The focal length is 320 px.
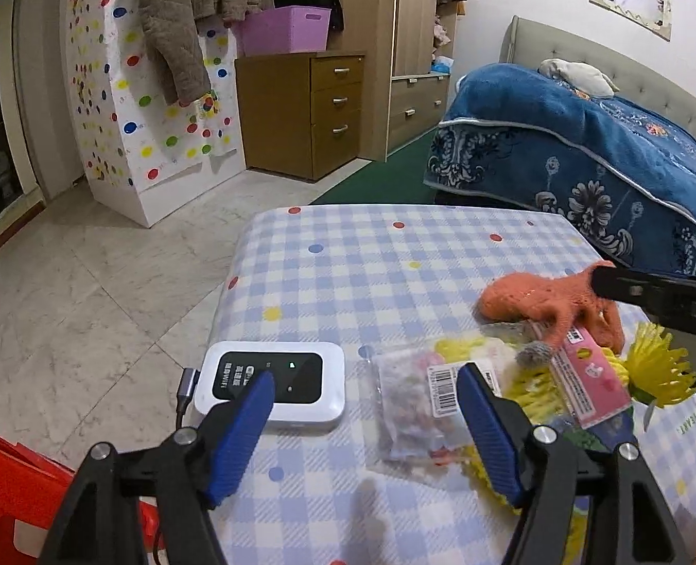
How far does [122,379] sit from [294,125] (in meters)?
1.162

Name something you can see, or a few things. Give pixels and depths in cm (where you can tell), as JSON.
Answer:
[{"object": "checked table", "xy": [366, 266], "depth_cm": 29.5}, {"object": "white pocket router", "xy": [273, 385]}, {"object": "clear plastic packet", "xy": [412, 405]}, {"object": "pink wrapper", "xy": [592, 377], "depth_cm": 13.2}, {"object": "blue-covered bed", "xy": [597, 153], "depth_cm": 37.2}]

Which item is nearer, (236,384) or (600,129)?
(236,384)

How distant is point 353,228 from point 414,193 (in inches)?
42.85

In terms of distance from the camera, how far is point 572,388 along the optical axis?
0.135 m

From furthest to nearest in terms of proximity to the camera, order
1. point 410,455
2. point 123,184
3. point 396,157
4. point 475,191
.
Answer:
point 396,157, point 123,184, point 475,191, point 410,455

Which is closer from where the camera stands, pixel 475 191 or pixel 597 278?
pixel 597 278

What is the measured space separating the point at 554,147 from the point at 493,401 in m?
0.529

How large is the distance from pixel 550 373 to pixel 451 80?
2592mm

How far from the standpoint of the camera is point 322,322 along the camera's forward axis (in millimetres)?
245

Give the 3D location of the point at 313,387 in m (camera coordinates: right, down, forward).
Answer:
(-0.021, 0.063, 0.184)

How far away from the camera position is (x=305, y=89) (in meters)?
1.109

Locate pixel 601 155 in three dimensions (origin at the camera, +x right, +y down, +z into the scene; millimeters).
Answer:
(414, -219, 369)

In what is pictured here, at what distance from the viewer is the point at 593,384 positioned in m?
0.128

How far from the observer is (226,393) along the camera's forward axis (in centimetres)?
17.9

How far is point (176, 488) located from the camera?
0.053m

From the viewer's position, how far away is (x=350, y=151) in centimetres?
151.9

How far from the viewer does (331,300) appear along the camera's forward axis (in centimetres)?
26.4
